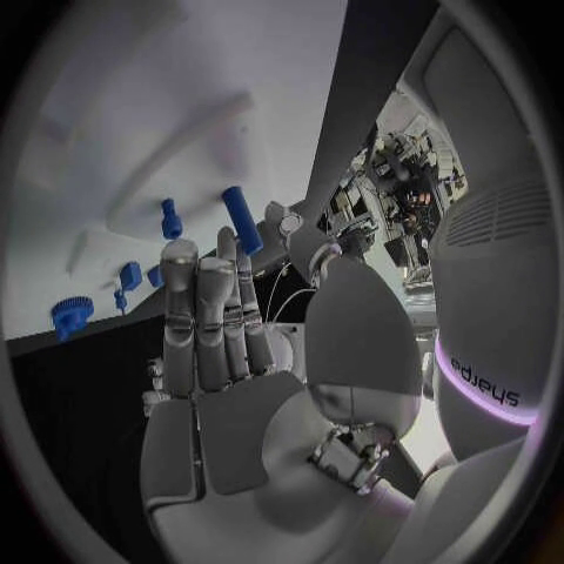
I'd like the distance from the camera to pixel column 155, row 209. 0.086 m.
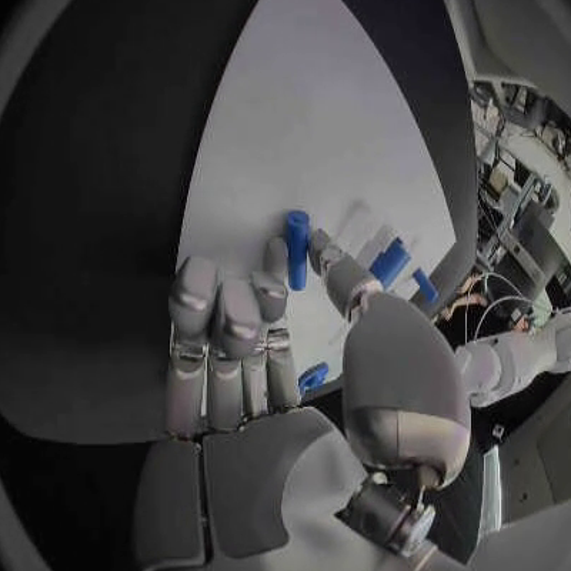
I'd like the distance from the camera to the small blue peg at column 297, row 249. 0.123 m.
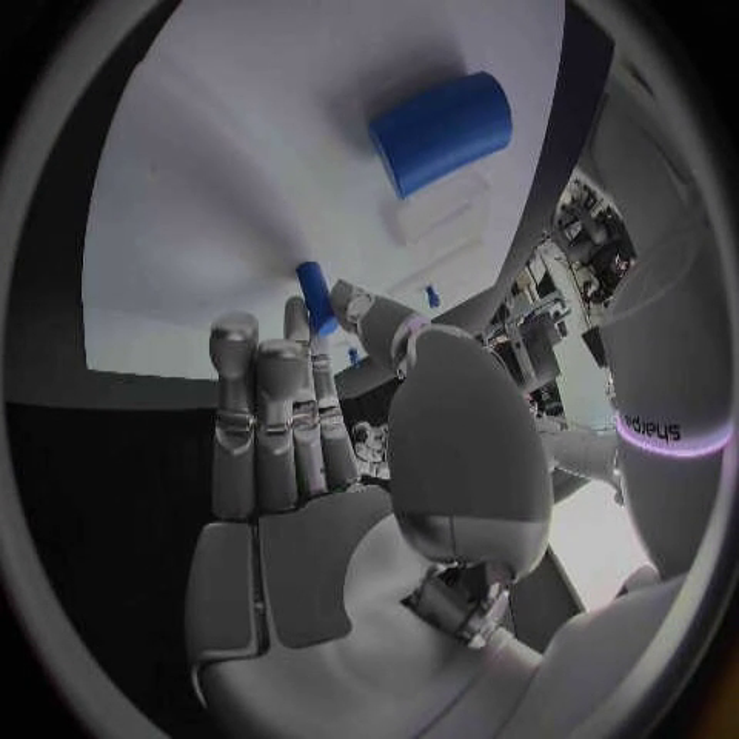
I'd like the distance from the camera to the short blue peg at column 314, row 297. 0.120 m.
